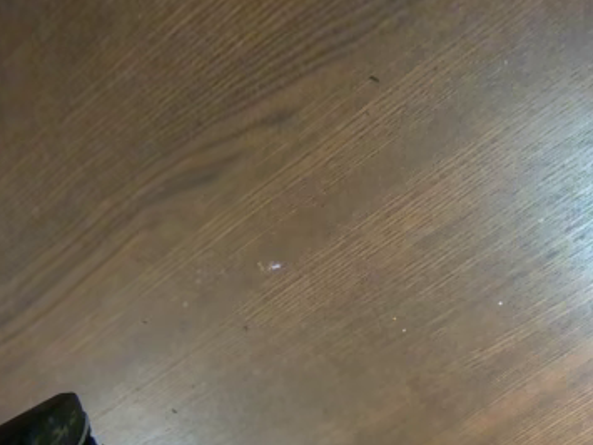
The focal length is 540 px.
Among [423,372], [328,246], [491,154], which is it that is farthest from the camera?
[423,372]

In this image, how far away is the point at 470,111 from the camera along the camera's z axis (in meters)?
0.274

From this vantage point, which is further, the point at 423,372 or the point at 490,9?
the point at 423,372

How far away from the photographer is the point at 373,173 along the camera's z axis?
0.289 m

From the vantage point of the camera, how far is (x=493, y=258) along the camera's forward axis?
302 mm

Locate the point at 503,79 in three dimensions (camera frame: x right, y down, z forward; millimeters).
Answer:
(106, -73, 267)

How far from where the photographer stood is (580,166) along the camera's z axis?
279mm

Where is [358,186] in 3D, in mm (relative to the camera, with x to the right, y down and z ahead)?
(34, -19, 292)

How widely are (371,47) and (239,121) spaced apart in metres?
0.077

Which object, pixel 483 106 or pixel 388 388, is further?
pixel 388 388

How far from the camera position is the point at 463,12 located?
25.8 cm

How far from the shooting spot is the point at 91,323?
332 mm

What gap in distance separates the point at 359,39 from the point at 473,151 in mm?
83

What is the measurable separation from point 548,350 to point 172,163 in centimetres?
24.8

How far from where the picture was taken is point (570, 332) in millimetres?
315

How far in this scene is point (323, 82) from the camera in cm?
27.4

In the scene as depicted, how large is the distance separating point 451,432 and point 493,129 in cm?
19.9

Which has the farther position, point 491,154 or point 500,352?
point 500,352

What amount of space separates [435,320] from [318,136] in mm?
130

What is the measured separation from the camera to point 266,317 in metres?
0.324

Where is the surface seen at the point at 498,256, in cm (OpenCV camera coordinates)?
(11.6, 2.0, 30.1)

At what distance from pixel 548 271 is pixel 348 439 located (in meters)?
0.167

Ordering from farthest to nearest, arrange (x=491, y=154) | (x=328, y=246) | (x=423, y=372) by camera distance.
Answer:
(x=423, y=372) > (x=328, y=246) > (x=491, y=154)
